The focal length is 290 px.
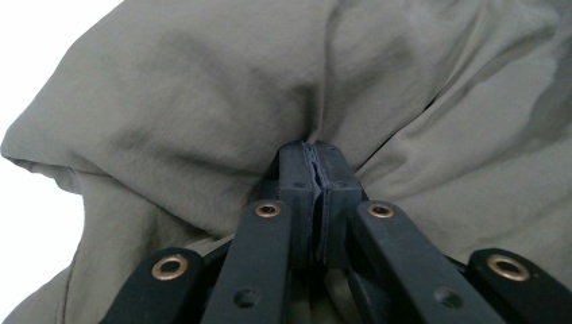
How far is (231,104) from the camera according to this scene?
9.7 cm

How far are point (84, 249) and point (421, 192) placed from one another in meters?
0.141

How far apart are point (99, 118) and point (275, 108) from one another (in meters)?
0.057

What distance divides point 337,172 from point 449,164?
3.40 inches

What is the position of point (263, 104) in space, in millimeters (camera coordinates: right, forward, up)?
(-8, 98, 19)

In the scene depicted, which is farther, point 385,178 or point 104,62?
point 385,178

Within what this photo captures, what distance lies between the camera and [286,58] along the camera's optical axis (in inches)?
3.79

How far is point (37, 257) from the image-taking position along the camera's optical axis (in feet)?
0.377

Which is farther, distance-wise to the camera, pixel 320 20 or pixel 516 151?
pixel 516 151

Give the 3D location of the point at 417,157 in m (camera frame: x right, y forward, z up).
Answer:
(0.064, 0.142, 0.002)

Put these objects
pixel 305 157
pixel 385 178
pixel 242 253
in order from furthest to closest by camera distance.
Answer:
pixel 385 178 > pixel 305 157 > pixel 242 253

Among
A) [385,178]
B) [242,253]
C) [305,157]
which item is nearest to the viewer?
[242,253]

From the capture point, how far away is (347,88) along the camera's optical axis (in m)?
0.119

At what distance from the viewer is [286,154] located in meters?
0.100

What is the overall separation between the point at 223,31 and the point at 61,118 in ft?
0.202

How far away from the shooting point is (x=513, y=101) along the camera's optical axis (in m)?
0.165

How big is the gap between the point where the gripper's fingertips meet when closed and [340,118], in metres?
0.032

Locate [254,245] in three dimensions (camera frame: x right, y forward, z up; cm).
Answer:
(-0.7, 6.4, -1.8)

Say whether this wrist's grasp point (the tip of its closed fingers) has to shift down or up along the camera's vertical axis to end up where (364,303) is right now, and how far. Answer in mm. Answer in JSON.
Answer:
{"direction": "down", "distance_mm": 27}

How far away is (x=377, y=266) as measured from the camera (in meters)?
0.063

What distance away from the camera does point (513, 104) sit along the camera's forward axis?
16.5 cm

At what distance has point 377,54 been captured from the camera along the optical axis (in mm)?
122

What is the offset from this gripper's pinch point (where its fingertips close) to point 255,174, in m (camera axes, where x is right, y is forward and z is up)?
(-0.021, -0.006, 0.003)

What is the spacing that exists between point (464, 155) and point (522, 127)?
0.043 m

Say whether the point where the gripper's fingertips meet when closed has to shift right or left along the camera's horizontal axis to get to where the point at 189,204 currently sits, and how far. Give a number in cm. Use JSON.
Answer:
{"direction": "left", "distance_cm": 4.2}

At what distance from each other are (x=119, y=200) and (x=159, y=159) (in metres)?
0.019

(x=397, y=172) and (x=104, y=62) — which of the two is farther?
(x=397, y=172)
